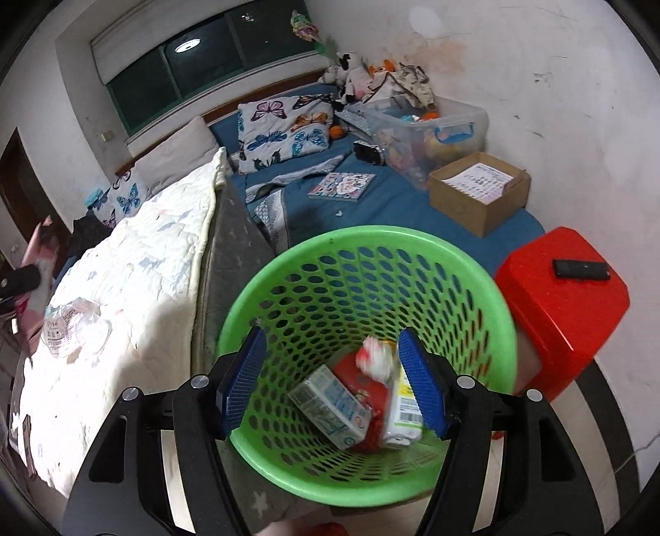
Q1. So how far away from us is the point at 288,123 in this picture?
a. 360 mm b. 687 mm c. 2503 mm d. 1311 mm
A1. d

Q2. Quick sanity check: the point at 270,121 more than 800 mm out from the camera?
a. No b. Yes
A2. b

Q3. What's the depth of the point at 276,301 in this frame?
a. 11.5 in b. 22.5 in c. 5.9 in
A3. a

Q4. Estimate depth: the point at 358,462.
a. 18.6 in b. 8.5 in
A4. b

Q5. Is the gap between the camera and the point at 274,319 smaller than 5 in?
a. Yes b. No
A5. b

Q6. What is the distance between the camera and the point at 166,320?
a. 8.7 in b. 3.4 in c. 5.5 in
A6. a

